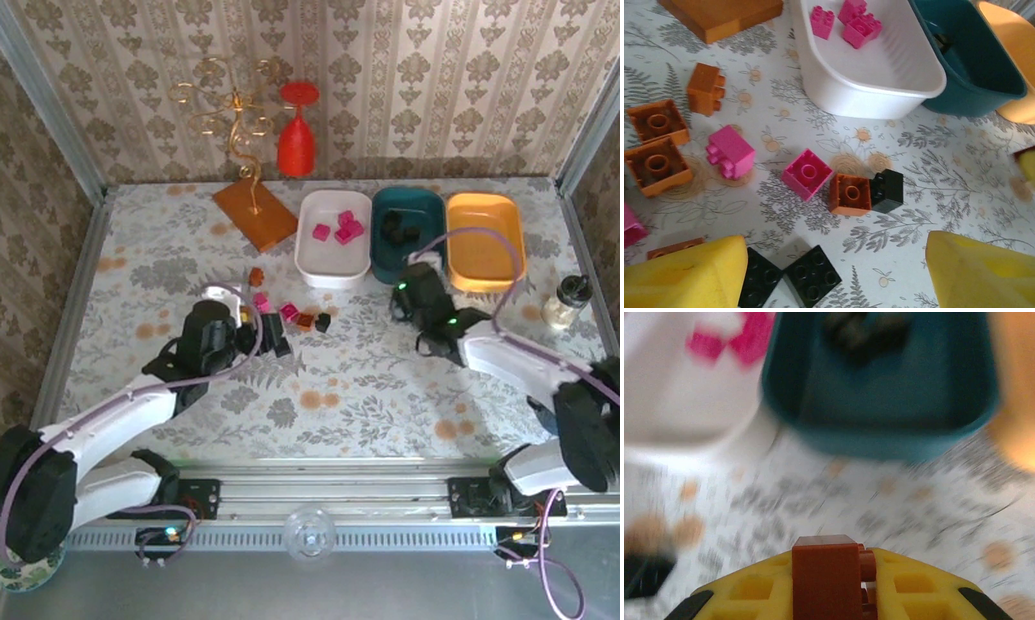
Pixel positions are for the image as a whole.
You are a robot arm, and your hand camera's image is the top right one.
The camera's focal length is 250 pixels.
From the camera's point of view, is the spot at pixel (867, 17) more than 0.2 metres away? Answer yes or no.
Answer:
Yes
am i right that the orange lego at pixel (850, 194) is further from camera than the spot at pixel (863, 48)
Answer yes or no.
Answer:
No
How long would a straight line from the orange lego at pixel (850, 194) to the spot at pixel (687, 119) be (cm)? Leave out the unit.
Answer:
16.0
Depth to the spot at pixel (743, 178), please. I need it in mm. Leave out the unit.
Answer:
213
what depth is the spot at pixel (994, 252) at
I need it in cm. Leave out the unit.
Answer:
7.2
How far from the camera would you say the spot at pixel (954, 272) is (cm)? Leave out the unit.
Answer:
7.3
